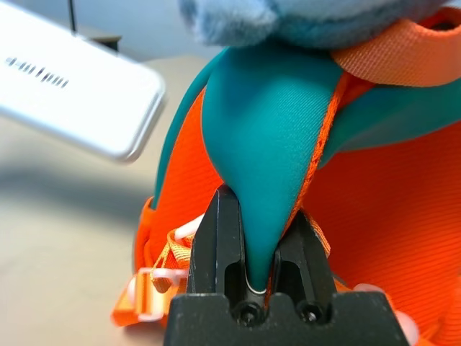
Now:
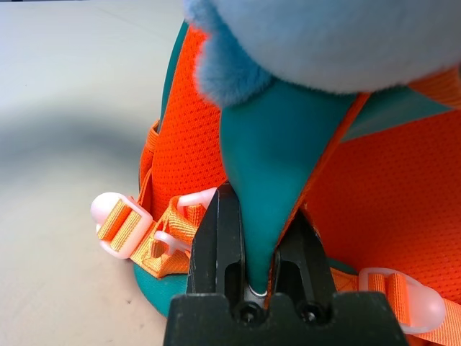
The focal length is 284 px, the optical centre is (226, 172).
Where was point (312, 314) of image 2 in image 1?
on the gripper
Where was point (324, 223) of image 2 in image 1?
hidden
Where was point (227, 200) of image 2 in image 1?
on the gripper
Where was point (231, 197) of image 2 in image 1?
on the gripper
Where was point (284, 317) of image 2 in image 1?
on the gripper
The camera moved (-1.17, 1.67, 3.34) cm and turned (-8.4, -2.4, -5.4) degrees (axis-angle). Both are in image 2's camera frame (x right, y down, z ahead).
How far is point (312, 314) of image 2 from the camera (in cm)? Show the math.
Same point in image 1: it moves with the camera, so can't triangulate
Depth by eye ~ 6.5 cm
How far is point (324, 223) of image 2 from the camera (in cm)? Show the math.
Same point in image 1: hidden, so can't triangulate
Depth by eye ~ 13.6 cm
